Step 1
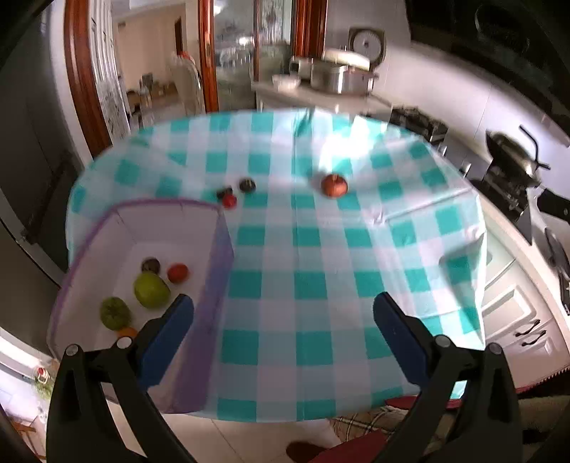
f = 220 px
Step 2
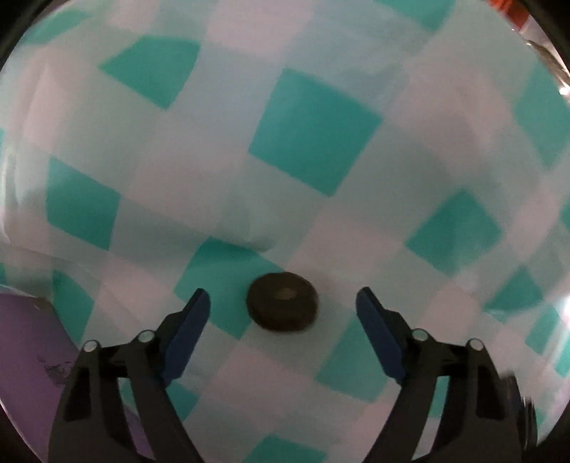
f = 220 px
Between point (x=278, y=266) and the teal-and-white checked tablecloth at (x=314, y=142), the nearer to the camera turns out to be the teal-and-white checked tablecloth at (x=314, y=142).
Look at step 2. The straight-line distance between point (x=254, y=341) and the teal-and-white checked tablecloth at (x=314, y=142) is 5.0 in.
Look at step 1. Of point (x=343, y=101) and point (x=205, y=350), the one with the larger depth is point (x=343, y=101).
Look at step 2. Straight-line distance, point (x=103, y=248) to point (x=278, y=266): 4.8 in.
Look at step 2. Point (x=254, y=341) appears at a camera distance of 5.2 in.
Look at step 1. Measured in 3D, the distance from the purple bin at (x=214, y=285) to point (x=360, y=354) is 9.9 in.
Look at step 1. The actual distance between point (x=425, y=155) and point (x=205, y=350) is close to 25.0 in.
